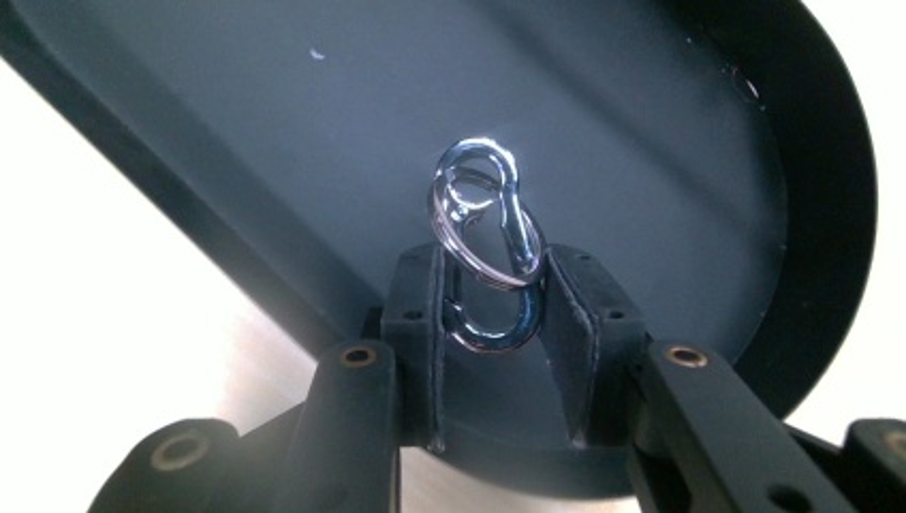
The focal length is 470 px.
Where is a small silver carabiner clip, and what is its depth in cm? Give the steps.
Location: (458, 212)
Opposite edges: (475, 140), (503, 352)
Span in the image = √((503 - 475)² + (352 - 140)²) = 214 px
Physical span ≈ 5.5 cm
Depth = focal length · physical span / span in the image = 470 · 5.5 / 214 = 12.1 cm
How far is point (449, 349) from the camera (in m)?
0.140
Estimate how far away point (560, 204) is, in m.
0.146
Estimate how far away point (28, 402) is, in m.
0.139
